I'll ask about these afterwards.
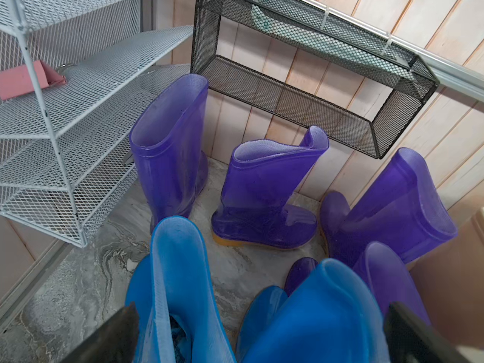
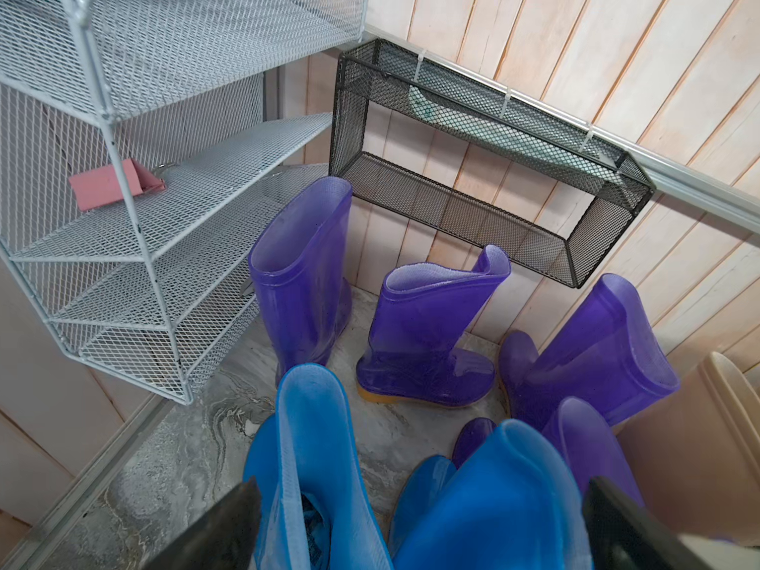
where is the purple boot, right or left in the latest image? Right
